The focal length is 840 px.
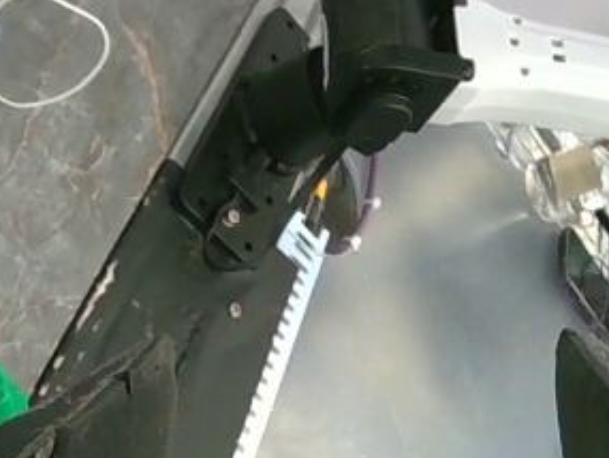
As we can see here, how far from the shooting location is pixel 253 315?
1.626 feet

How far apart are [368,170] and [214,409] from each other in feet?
0.807

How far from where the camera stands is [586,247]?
2.951ft

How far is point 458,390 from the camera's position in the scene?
64.2cm

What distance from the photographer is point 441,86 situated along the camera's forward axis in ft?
1.453

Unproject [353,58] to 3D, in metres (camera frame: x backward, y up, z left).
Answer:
(-0.437, 0.088, -0.026)

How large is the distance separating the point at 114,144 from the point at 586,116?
10.54 inches

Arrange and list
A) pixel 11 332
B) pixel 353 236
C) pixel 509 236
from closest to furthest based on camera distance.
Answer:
pixel 11 332 < pixel 353 236 < pixel 509 236

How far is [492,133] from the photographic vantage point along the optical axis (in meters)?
0.821

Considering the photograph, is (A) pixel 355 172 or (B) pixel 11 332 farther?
(A) pixel 355 172

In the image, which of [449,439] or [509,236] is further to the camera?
[509,236]

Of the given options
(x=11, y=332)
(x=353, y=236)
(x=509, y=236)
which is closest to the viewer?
(x=11, y=332)

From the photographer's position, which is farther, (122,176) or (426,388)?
(426,388)

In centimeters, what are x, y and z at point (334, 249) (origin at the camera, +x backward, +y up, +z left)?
(-57.5, -1.4, -2.1)

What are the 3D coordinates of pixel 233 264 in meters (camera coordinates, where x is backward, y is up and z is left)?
(-0.488, -0.020, 0.040)

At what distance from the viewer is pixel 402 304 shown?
0.618m

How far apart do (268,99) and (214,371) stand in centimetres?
16.4

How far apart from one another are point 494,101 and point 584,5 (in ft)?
1.181

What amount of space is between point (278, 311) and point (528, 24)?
22.3 cm

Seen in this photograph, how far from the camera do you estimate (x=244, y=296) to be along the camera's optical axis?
19.53 inches

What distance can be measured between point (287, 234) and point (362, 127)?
0.108 metres

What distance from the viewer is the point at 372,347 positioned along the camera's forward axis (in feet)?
1.887

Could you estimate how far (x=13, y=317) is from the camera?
38.6 centimetres
